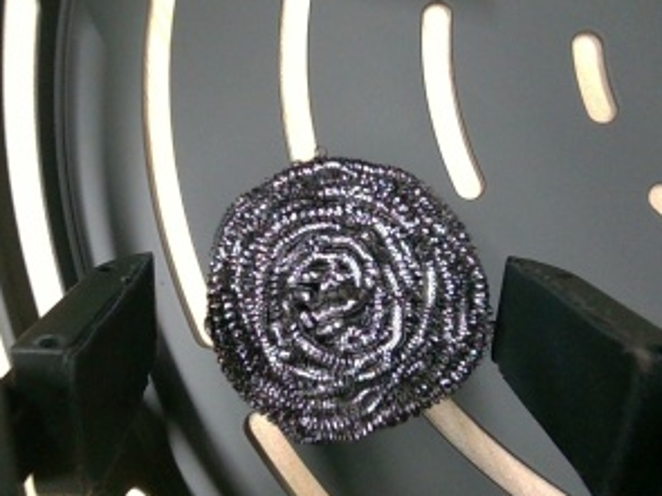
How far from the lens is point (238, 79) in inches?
5.40

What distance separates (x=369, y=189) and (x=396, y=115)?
4.6 cm

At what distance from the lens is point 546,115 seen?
13.7 cm

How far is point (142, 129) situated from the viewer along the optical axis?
135 mm

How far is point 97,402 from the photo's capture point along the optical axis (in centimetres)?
6.9

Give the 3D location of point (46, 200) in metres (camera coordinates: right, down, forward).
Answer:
(-0.082, -0.014, 0.132)

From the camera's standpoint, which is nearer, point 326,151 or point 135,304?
point 135,304

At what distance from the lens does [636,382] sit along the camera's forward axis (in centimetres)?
6.8

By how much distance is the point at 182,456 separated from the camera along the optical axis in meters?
0.127

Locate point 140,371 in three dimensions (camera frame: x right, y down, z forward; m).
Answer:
(-0.035, 0.023, 0.086)

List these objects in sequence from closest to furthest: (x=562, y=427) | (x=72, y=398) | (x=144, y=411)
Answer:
(x=72, y=398)
(x=562, y=427)
(x=144, y=411)

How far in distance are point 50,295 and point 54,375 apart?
83mm

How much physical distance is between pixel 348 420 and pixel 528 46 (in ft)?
0.363

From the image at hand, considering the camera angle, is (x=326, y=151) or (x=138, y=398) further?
(x=326, y=151)

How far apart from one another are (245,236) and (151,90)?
6.9 cm

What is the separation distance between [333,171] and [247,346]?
39 millimetres

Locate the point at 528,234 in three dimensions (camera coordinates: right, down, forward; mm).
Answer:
(51, -4, 134)

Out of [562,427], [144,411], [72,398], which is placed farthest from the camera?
[144,411]

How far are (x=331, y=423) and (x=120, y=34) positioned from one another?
12.3 cm

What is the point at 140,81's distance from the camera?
136mm

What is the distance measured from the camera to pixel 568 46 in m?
0.139

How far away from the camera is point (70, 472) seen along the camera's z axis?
64 mm

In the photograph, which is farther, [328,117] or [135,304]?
[328,117]
